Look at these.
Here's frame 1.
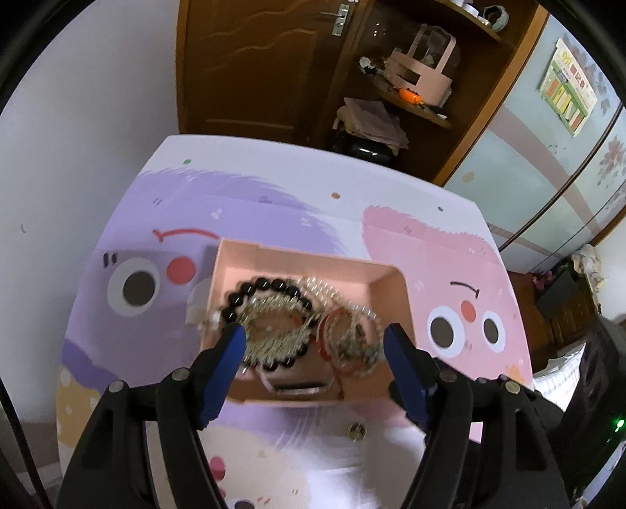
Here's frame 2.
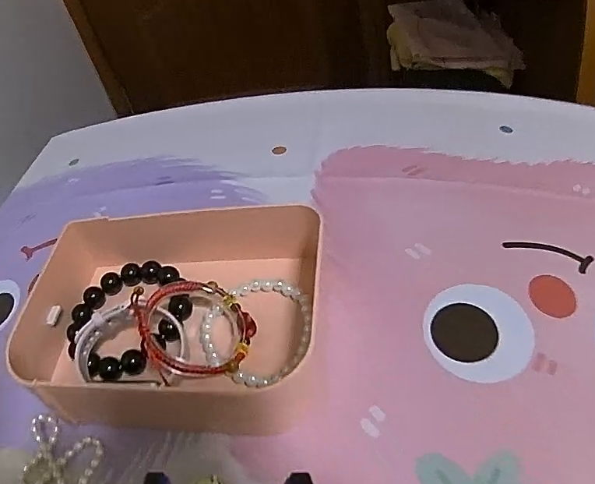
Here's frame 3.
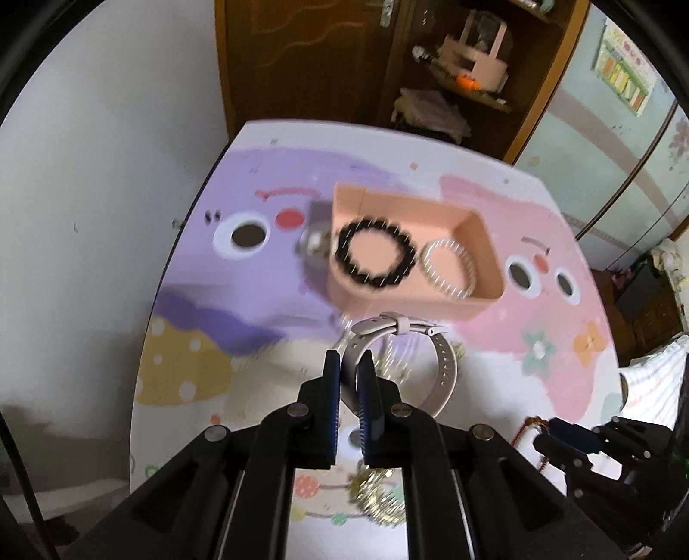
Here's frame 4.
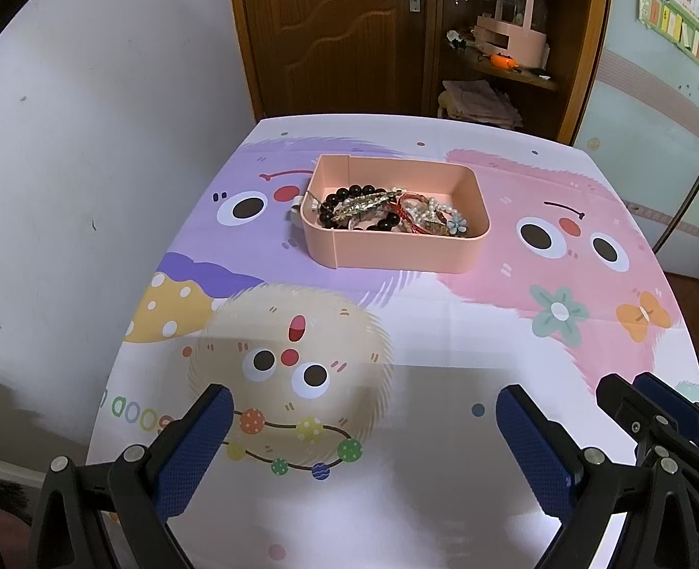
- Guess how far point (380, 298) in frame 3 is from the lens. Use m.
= 0.209
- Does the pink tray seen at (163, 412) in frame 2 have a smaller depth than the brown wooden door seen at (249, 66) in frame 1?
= yes
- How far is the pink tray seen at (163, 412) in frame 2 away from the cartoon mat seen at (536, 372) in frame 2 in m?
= 0.204
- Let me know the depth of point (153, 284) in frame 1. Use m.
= 0.206
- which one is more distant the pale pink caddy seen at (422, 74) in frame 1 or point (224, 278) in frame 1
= pale pink caddy seen at (422, 74) in frame 1
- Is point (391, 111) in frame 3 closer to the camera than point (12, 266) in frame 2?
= no
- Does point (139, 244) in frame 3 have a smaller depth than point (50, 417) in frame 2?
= no
